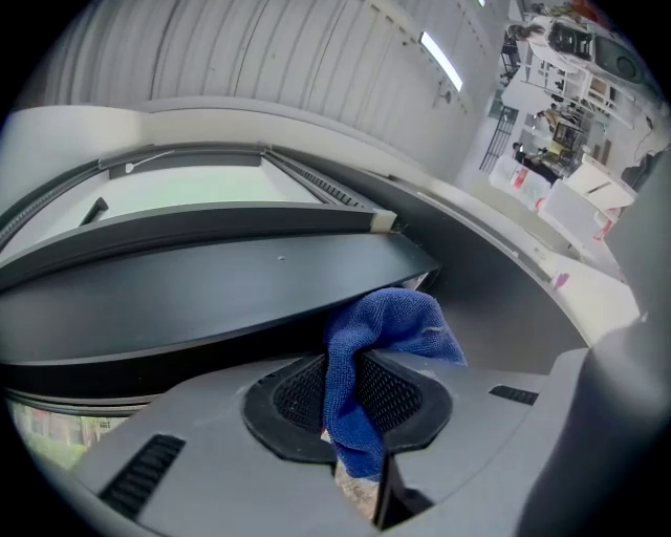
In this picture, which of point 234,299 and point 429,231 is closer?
point 234,299

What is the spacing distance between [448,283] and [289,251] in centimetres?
15.0

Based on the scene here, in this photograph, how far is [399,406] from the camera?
62 mm

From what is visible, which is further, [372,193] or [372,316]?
[372,193]

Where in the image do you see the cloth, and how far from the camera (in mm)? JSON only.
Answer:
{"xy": [385, 334], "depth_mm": 98}

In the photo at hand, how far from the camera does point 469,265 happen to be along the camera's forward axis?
0.402ft

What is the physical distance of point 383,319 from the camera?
3.78 inches

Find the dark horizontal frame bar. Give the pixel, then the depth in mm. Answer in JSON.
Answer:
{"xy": [209, 274], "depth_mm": 66}

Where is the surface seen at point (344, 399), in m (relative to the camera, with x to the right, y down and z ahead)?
(0.003, 0.088, 0.088)

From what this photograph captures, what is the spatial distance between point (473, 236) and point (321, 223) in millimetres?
134

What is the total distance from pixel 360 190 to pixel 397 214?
2.87 inches

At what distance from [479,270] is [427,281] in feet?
0.183

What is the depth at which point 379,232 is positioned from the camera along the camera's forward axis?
165 millimetres

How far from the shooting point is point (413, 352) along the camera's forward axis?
9.4 centimetres

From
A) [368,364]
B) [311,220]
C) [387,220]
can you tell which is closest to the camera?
[368,364]

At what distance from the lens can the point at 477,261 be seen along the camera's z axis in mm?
116

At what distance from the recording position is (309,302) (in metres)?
0.072

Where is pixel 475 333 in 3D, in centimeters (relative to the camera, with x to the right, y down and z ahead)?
(13.4, 6.5, 12.3)

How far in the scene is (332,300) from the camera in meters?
0.088
